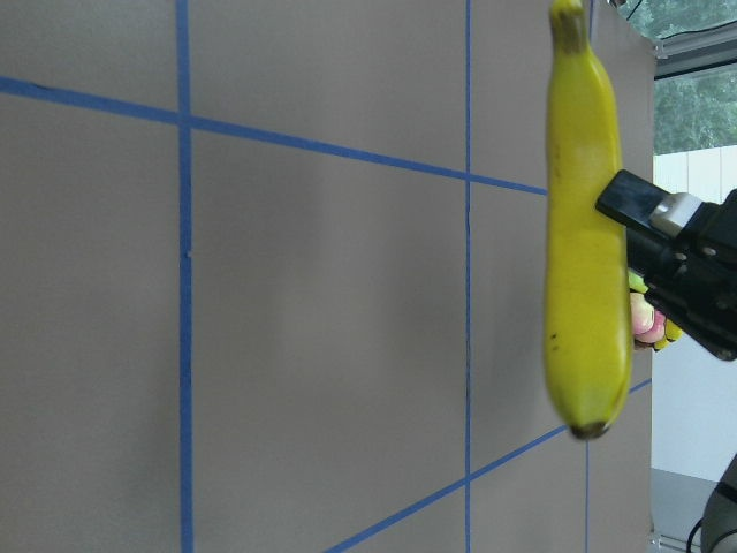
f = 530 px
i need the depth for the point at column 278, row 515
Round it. 19 inches
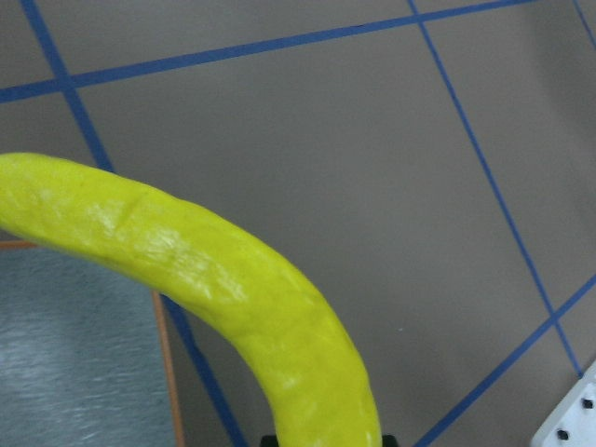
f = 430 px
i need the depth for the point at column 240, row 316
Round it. 6 inches
